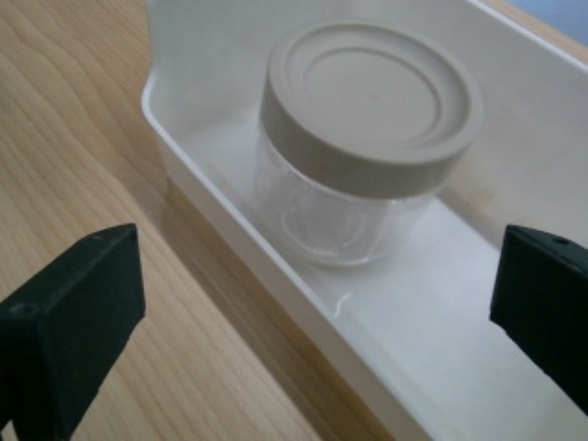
[request] How far back from the lens is the spot at pixel <190, 395> (cm)? Use a full sentence.
[reply] Along the camera's viewing axis, the spot at pixel <190, 395> is 16.3 cm out.
[request] i need the depth for the spot at pixel <507, 159>
Give it in cm. Use a full sentence.
[reply] The z-distance from the camera to the spot at pixel <507, 159> is 20.7 cm.
[request] The spot at pixel <157, 21> — depth (cm)? Use a full sentence.
[reply] Along the camera's viewing axis, the spot at pixel <157, 21> is 16.9 cm out.
[request] depth of the spot at pixel <413, 85>
Give it in cm. Use a full sentence.
[reply] The spot at pixel <413, 85> is at a depth of 15.7 cm.
[request] Quick check: how far is the spot at pixel <413, 85> from the spot at pixel <539, 334> (cm)? Use a full sentence.
[reply] The Euclidean distance from the spot at pixel <413, 85> to the spot at pixel <539, 334> measures 10.7 cm.
[request] How far does the camera sit from the spot at pixel <456, 43> (cm)? Use a full sentence.
[reply] As far as I can tell, the spot at pixel <456, 43> is 20.3 cm from the camera.
[request] I need to know: is the spot at pixel <539, 334> nearer the camera than the spot at pixel <408, 307> is?
[reply] yes
